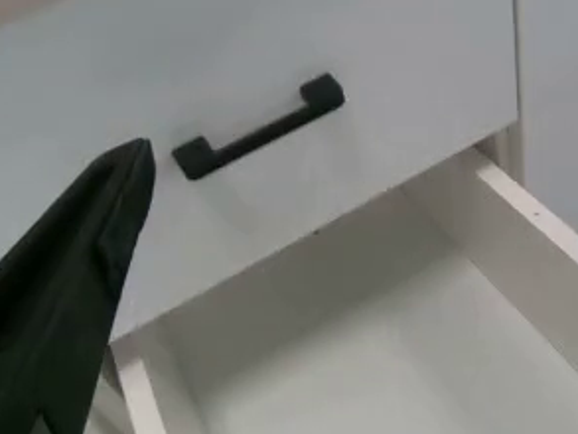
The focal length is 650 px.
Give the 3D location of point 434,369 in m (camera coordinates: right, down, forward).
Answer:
(0.131, 0.136, 0.568)

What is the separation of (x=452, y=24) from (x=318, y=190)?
0.471 feet

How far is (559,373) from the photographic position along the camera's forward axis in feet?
1.734

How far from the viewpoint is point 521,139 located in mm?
501

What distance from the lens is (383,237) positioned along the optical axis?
26.92 inches

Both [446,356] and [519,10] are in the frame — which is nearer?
[519,10]

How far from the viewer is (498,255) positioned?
55.6cm

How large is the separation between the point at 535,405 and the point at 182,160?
1.157 feet

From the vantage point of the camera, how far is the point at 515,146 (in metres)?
0.504

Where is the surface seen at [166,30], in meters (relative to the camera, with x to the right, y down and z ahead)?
(-0.063, -0.098, 0.345)

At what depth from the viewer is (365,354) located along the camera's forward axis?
23.57 inches

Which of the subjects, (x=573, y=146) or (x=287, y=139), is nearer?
(x=287, y=139)

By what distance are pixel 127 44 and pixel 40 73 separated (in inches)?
1.75

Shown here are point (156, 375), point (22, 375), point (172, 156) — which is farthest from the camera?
point (156, 375)

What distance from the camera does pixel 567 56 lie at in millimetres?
470

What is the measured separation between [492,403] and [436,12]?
323mm

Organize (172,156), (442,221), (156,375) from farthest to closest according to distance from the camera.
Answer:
(442,221) > (156,375) > (172,156)

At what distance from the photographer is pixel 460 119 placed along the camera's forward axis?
46.6cm

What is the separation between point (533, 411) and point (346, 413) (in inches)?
6.22

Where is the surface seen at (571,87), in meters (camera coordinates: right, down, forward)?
(0.225, -0.103, 0.491)

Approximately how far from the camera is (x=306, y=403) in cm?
58.2

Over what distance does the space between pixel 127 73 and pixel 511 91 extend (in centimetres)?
28.1

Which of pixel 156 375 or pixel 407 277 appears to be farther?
pixel 407 277
